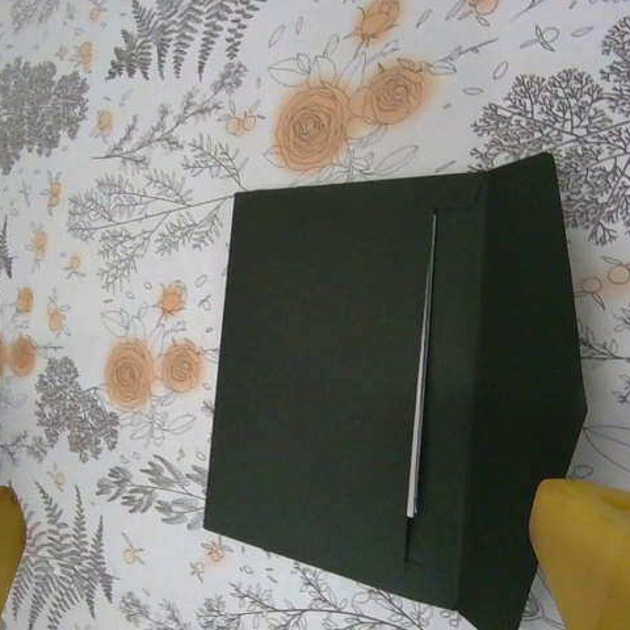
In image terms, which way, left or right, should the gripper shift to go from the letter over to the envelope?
left

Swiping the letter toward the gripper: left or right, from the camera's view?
left

